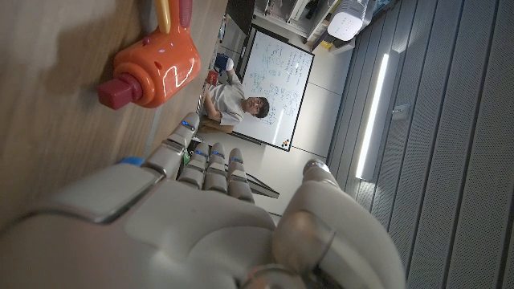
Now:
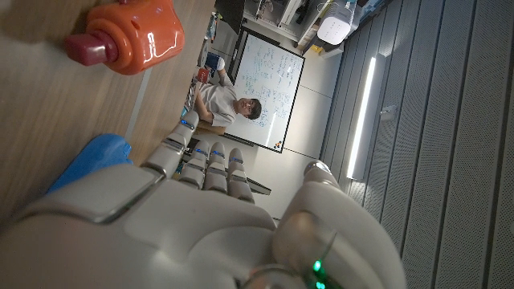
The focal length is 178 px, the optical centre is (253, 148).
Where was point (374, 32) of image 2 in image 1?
[387, 27]
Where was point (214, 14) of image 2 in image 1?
[223, 15]
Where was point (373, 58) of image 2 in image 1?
[386, 54]
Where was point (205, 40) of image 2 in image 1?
[215, 43]
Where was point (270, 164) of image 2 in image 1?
[277, 162]
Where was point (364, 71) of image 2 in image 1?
[375, 68]
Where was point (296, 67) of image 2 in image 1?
[305, 63]
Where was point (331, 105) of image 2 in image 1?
[340, 102]
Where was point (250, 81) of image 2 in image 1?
[258, 79]
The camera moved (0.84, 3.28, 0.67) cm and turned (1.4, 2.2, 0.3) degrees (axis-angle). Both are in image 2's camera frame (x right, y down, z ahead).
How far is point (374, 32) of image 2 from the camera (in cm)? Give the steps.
Same point in image 1: (387, 27)
Lens distortion: small, but non-square pixels can throw off triangulation
Depth ≈ 203.5 cm
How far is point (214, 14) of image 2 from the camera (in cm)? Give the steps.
Same point in image 1: (223, 15)
Lens distortion: small, but non-square pixels can throw off triangulation
Depth ≈ 95.4 cm
